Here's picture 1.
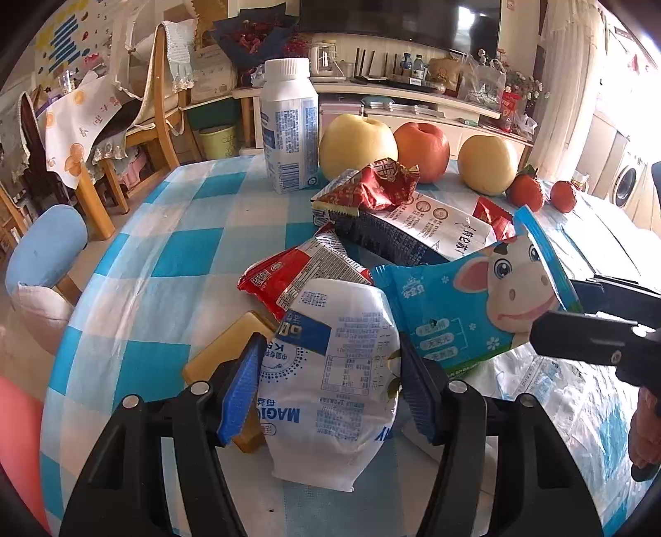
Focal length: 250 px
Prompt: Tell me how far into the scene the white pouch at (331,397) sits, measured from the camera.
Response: 3.7 in

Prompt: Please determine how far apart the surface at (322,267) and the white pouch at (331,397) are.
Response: 3.0 in

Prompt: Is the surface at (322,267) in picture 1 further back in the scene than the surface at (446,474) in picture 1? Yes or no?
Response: yes

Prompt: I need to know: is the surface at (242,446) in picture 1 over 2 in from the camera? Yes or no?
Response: yes

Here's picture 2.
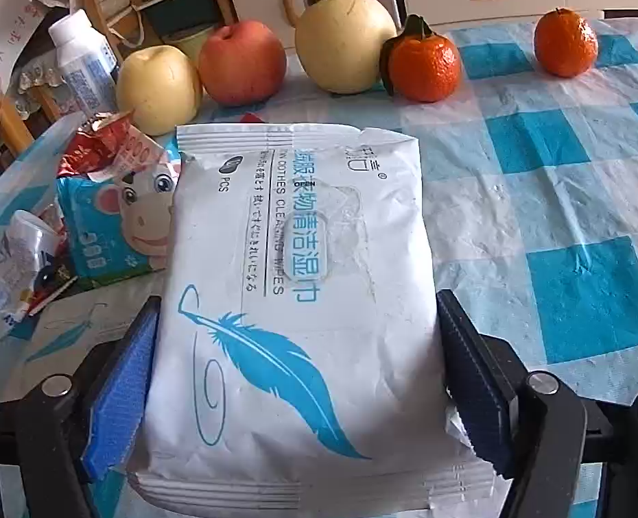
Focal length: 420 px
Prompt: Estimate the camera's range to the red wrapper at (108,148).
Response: 10.3 in

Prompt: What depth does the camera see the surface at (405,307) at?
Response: 4.3 in

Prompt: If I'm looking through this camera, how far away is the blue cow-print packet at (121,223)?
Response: 8.0 in

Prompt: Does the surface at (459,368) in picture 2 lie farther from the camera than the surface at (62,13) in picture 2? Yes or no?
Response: no

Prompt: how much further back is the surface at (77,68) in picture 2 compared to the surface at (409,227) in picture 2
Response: 7.1 in

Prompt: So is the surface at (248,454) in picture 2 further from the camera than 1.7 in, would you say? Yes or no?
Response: yes

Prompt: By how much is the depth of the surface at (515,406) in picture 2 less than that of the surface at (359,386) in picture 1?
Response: 0.8 in

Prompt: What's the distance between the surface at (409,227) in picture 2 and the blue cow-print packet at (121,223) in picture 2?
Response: 6.0 in

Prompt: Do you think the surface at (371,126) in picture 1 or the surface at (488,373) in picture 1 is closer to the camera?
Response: the surface at (488,373) in picture 1

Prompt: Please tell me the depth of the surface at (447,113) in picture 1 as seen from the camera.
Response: 43.1 in

